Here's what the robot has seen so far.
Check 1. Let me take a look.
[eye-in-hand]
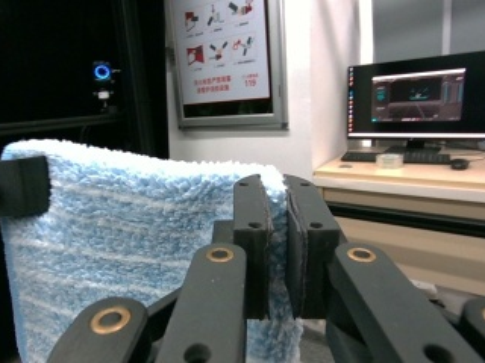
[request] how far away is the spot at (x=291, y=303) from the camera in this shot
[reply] ~8.7 centimeters
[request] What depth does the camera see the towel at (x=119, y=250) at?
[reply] ~13.3 centimeters
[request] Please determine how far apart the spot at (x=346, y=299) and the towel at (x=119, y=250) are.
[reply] ~9.7 centimeters
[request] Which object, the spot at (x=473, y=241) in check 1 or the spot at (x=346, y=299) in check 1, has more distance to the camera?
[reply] the spot at (x=473, y=241) in check 1
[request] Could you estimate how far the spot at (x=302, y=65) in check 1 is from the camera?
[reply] ~129.1 centimeters
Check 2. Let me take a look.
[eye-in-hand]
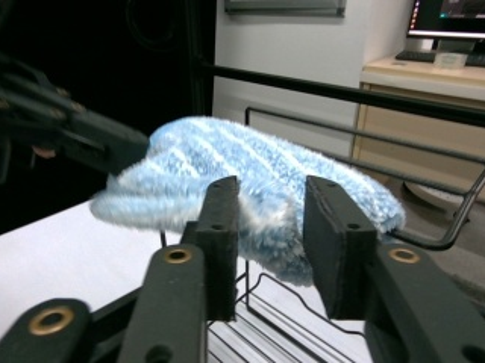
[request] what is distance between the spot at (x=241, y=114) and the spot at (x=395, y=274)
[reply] ~178.3 centimeters
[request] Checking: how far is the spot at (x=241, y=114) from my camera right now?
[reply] ~180.1 centimeters
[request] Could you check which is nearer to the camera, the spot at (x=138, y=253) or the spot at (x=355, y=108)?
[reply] the spot at (x=138, y=253)
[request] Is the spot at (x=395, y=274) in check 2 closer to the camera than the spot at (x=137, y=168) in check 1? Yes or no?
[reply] yes
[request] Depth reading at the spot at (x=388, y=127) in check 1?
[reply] ~155.6 centimeters
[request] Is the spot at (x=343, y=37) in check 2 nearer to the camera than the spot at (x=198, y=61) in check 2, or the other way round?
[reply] the spot at (x=343, y=37) in check 2
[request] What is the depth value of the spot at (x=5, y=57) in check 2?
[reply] ~19.5 centimeters
